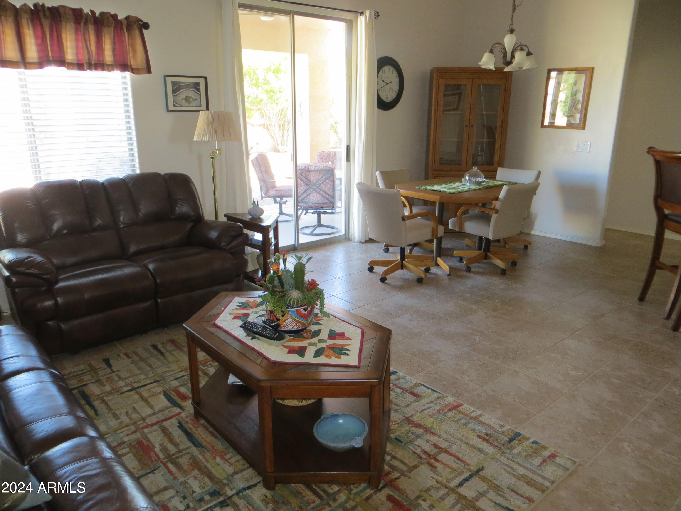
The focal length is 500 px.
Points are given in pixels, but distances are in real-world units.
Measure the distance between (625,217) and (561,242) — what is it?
3.70 ft

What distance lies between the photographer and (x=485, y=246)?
496cm

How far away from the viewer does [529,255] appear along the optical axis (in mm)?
5336

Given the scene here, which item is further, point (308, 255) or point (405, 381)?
point (308, 255)

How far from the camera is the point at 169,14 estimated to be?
13.3 feet

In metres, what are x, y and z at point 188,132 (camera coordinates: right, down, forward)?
(-1.33, -1.08, 4.34)

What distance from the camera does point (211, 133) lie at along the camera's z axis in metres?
3.95

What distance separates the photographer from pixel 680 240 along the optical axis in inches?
230

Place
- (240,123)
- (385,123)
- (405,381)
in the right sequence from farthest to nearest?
(385,123)
(240,123)
(405,381)

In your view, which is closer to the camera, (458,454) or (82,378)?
(458,454)

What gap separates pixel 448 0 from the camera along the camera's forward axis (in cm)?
620

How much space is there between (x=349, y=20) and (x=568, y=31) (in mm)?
2438

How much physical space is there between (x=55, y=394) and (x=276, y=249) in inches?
101

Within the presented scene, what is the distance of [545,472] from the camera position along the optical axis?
2098 mm

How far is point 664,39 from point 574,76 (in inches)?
44.4

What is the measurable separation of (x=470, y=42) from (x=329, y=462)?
595cm

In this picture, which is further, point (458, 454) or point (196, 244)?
point (196, 244)

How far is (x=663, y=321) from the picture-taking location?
12.0 ft

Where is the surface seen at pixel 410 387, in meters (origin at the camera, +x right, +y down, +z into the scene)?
(0.39, 0.73, 2.74)

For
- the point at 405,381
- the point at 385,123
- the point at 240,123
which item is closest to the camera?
the point at 405,381

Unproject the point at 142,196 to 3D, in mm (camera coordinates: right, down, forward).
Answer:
(-1518, -455, 3824)

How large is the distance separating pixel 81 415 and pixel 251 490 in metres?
0.71

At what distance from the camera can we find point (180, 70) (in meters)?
4.19
